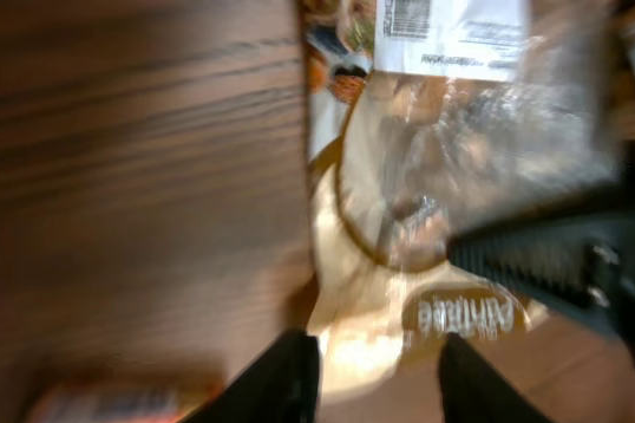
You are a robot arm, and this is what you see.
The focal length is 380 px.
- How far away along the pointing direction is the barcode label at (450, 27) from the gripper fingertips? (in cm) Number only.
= 11.5
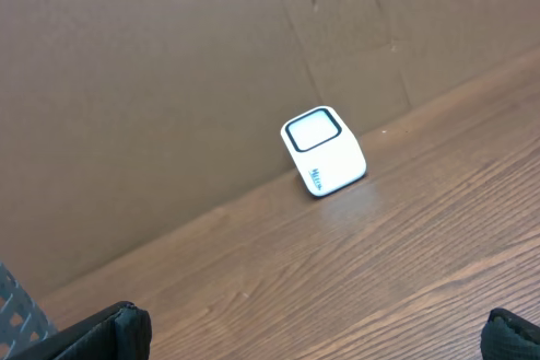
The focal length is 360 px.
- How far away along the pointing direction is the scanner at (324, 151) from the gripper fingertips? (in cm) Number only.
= 39.3
